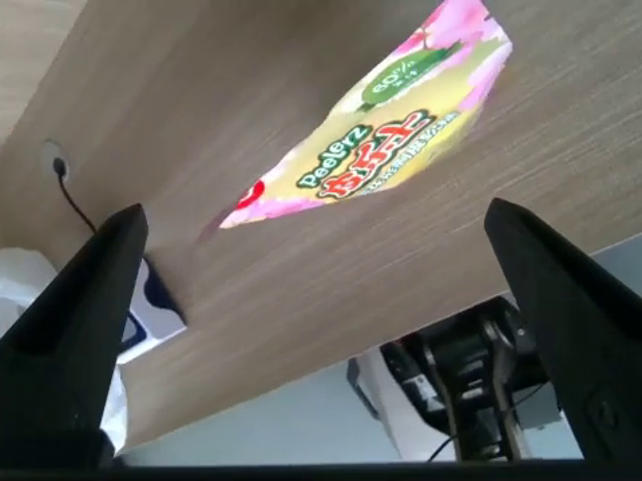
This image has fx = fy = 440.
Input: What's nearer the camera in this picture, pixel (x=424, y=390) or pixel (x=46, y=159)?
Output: pixel (x=46, y=159)
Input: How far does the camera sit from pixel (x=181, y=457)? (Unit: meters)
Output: 1.739
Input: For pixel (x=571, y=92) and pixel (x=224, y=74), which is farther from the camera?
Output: pixel (x=224, y=74)
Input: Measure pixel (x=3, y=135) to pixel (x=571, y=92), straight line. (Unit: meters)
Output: 0.638
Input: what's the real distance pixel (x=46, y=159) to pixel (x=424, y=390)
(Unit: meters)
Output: 0.849
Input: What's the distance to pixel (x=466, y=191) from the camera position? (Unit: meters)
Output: 0.362
